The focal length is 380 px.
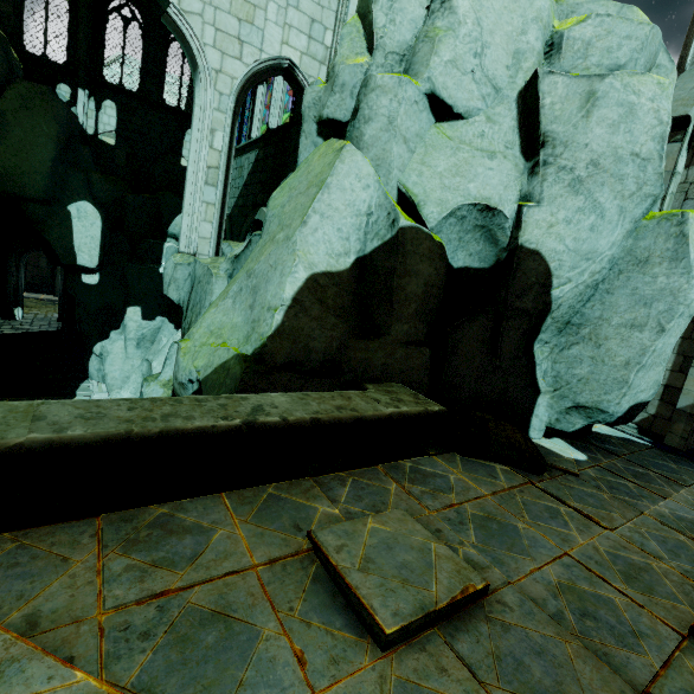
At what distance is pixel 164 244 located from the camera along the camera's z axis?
20167 mm

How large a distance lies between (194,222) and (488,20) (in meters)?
7.10

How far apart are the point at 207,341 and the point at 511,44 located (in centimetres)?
653

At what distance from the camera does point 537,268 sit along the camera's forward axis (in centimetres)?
548

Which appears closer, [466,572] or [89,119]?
[466,572]

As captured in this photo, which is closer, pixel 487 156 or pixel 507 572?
pixel 507 572

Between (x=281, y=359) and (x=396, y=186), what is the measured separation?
10.2 feet

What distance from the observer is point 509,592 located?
2.99 metres

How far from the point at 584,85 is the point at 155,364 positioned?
63.5 ft

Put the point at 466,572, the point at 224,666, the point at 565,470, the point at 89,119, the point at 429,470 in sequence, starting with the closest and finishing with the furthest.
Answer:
the point at 224,666
the point at 466,572
the point at 429,470
the point at 565,470
the point at 89,119

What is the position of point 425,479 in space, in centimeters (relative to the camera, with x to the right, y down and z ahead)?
(93, 155, 447)

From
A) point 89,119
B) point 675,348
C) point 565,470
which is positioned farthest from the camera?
point 89,119

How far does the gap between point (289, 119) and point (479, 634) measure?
1432 cm

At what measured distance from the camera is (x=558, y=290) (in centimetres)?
561

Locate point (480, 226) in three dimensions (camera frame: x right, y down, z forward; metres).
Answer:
(2.07, -1.88, 5.78)

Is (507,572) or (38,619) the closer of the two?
(38,619)

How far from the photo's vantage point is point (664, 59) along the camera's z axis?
6.16m

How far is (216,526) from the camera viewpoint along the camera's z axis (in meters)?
3.14

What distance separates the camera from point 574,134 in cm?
509

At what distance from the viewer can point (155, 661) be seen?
2.12 meters

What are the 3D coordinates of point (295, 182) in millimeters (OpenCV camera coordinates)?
(-807, -2597, 5946)

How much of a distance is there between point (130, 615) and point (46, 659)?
0.41 m

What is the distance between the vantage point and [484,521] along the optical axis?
12.8 feet
